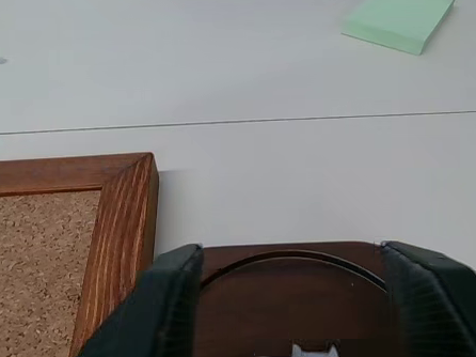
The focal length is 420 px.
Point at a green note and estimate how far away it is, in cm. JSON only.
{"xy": [398, 18], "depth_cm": 27.4}
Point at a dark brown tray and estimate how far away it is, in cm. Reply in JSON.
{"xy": [270, 304], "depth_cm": 13.8}
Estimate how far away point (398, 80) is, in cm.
24.1
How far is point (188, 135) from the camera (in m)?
0.209
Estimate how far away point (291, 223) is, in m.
0.172
